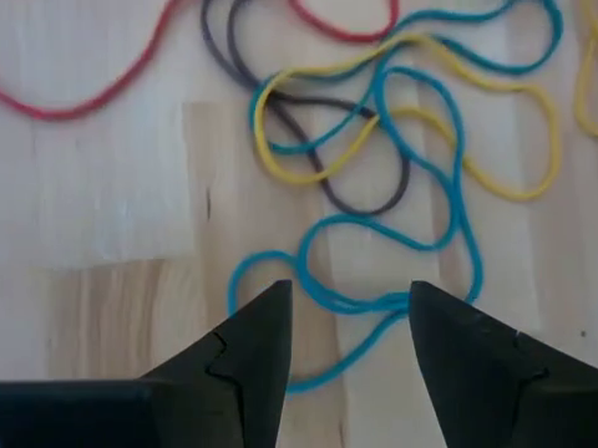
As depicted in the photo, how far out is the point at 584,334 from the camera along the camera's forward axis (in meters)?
0.168

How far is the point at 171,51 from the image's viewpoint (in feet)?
0.421

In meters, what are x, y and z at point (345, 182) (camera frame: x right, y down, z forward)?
(0.016, -0.015, 0.141)

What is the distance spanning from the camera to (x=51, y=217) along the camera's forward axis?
116mm

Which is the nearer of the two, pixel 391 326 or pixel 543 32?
pixel 391 326

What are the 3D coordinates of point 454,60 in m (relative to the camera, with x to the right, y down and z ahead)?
(0.062, -0.065, 0.157)

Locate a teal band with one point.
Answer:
(383, 229)

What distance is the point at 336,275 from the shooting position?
0.138 meters

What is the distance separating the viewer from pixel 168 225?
0.125 m

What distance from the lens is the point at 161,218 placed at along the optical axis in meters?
0.124

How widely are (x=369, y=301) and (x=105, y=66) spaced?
0.370ft

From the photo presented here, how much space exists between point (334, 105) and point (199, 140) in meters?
0.048

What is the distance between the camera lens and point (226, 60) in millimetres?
133

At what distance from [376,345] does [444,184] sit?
65 mm

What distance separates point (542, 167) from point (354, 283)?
99 millimetres

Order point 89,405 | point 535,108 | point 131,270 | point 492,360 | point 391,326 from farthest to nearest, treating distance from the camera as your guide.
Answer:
point 535,108 → point 391,326 → point 131,270 → point 492,360 → point 89,405

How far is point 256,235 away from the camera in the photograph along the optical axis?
0.432 ft

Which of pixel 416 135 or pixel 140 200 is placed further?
pixel 416 135
